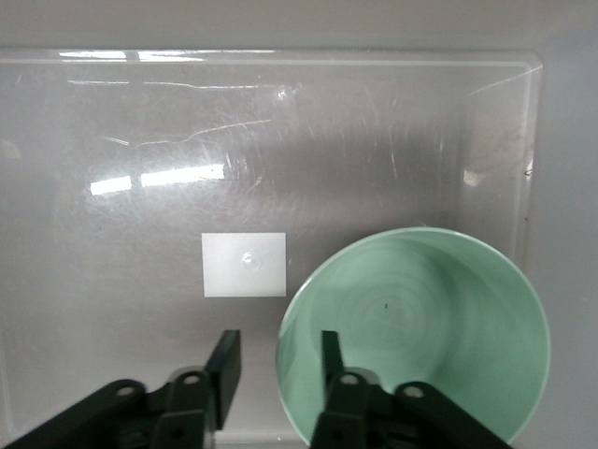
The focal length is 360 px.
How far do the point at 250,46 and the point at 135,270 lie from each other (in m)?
0.134

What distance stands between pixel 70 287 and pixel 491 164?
0.792ft

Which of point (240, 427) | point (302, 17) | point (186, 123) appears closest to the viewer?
point (302, 17)

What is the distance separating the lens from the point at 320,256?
7.90 inches

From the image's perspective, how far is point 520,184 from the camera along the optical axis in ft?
0.641

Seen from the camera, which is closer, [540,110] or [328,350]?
[328,350]

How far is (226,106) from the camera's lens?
0.187 meters

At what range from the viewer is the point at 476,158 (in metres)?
0.193

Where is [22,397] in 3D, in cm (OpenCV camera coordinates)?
(-16.3, 9.8, 21.0)

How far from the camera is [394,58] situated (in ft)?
0.597

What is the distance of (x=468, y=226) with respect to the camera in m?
0.199

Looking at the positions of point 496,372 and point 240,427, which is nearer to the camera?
point 496,372

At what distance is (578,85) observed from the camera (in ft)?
0.609

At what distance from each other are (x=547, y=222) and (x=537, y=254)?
0.062 ft

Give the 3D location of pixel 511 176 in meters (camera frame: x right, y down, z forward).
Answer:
(0.114, -0.028, 0.195)

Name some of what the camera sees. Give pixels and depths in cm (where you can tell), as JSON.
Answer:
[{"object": "bowl", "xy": [420, 338], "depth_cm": 20.8}, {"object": "white square label", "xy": [245, 265], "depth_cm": 20.1}, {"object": "clear box", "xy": [188, 140]}]

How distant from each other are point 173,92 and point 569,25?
20.1 centimetres

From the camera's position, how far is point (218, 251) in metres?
0.199
